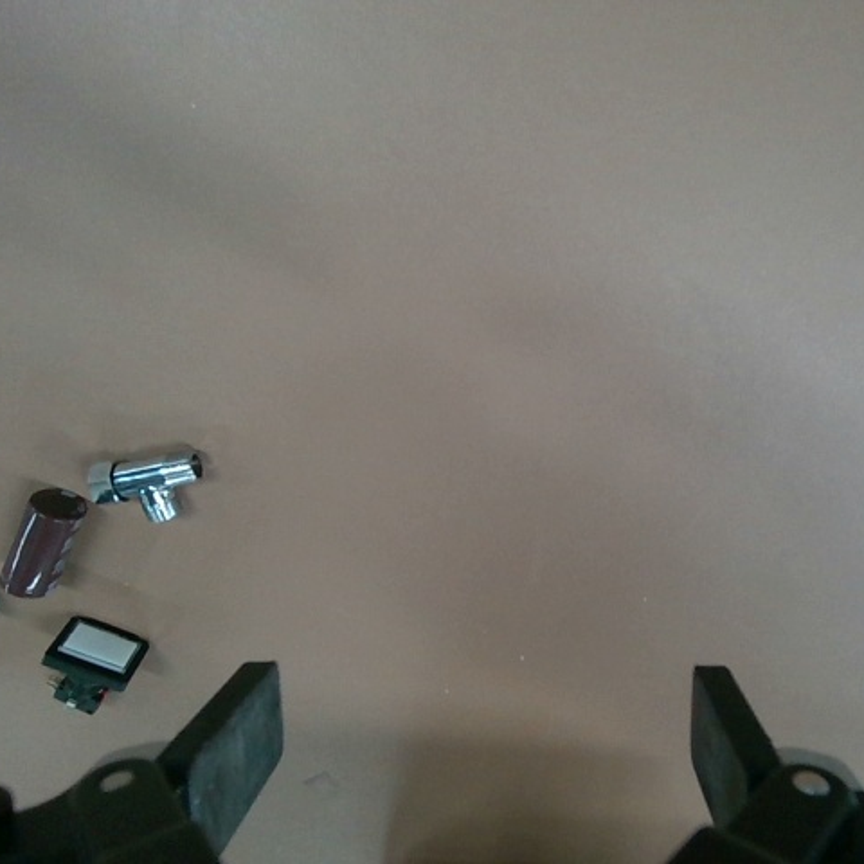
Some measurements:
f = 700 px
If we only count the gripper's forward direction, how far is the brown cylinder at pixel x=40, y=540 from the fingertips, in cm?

23.1 cm

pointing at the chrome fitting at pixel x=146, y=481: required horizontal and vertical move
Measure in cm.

20.9 cm to the left, 1.8 cm up

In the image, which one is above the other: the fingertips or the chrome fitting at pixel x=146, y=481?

the chrome fitting at pixel x=146, y=481

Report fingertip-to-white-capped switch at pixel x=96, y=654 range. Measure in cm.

37.7 cm

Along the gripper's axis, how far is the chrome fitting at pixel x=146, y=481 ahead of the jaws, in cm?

23.3 cm

